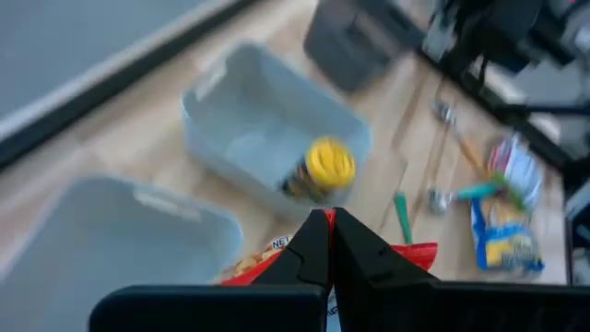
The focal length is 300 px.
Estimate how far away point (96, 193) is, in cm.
24.8
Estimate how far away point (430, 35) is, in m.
0.670
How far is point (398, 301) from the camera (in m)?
0.046
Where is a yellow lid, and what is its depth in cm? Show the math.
Location: (328, 160)
Opposite edges: (312, 146), (349, 183)
Size in the image = √((349 - 312)² + (183 - 146)²) = 52 px
Actual size ≈ 4.9 cm
Depth = focal length · actual size / size in the image = 300 · 4.9 / 52 = 28.3 cm
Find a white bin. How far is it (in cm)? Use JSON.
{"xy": [259, 111], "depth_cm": 40.9}
